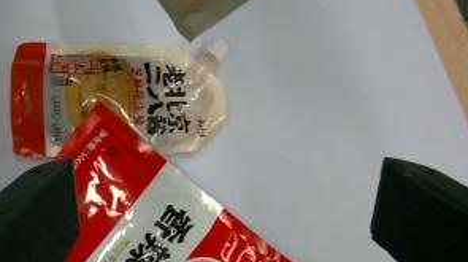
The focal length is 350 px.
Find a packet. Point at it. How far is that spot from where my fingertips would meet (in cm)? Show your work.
Where the fingertips would meet: at (223, 170), depth: about 11.2 cm
Packet: at (161, 88), depth: about 27.8 cm
Ahead = object depth - fingertip depth = 27.8 - 11.2 = 16.6 cm
Right of the fingertips: about -3.7 cm
Down from the fingertips: about -5.7 cm
Distance = sqrt(ahead^2 + right^2 + down^2) = sqrt(16.6^2 + (-3.7)^2 + (-5.7)^2) = 17.9 cm
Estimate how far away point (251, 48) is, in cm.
31.5
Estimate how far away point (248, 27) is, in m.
0.319
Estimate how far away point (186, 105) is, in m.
0.285
